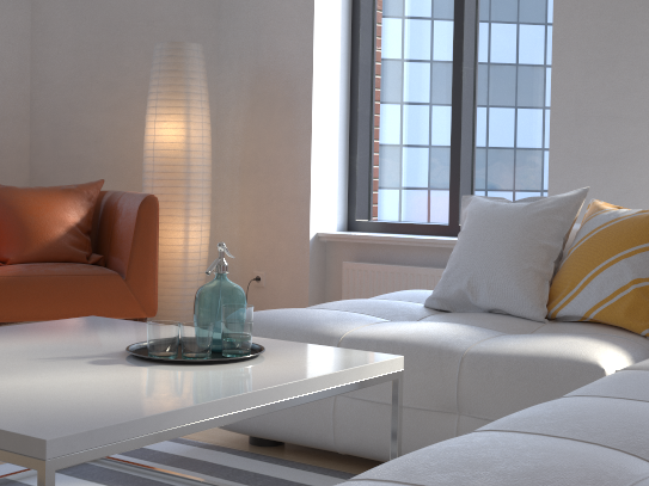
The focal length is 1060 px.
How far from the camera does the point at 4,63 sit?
5.48 m

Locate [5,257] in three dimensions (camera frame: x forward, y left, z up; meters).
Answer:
(4.63, 1.39, -0.06)

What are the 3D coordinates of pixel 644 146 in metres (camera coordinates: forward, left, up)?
(4.44, -1.34, 0.41)

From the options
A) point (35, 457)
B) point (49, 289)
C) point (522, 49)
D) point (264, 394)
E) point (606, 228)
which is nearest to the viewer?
point (35, 457)

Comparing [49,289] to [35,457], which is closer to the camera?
[35,457]

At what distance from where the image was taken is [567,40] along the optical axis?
461 cm

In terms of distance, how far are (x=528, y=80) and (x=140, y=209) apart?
6.66 ft

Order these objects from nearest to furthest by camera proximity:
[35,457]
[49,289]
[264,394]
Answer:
[35,457] < [264,394] < [49,289]

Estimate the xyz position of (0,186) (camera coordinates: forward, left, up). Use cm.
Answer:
(482, 147, 26)

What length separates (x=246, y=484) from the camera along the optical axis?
9.77 ft

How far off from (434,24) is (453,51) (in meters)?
0.28

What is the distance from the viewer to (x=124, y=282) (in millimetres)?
4569

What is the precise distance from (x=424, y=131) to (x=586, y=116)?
117cm

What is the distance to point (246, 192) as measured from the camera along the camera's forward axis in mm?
5689

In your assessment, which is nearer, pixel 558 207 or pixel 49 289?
pixel 558 207

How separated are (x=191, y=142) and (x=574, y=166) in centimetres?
188

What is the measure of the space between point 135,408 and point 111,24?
4116 millimetres

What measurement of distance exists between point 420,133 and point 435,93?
22cm

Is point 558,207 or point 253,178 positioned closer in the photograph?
point 558,207

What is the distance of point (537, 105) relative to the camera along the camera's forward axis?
5.20m

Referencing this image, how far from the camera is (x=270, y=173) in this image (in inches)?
220

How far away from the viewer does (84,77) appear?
567 centimetres

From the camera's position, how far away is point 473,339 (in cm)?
302
